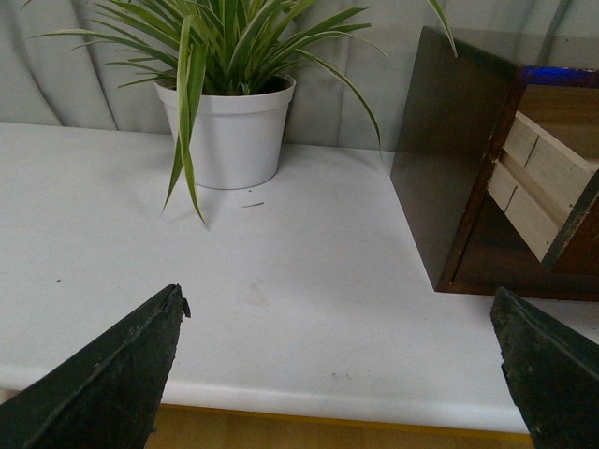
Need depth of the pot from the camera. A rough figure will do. Roughly 18 in.
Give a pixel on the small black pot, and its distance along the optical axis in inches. No small black pot visible.
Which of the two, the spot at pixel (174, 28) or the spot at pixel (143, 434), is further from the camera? The spot at pixel (174, 28).
